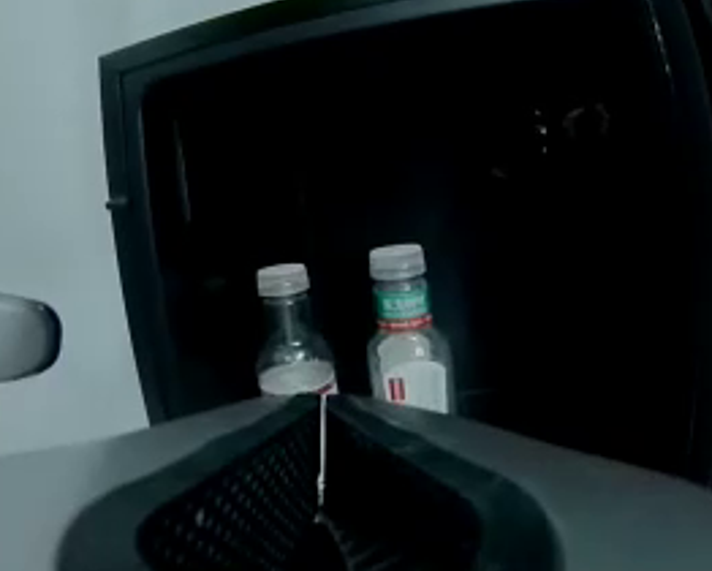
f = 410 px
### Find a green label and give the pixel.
(400, 300)

